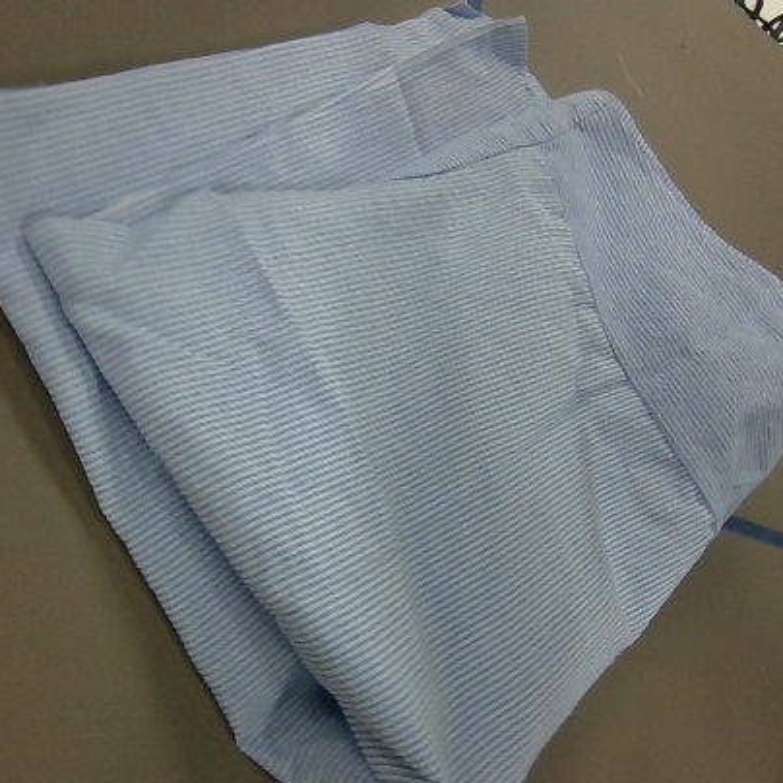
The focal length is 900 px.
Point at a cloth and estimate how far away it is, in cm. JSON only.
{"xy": [419, 386], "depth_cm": 37.1}
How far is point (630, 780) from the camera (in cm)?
41.5
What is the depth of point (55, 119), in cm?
30.3
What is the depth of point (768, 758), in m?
0.480
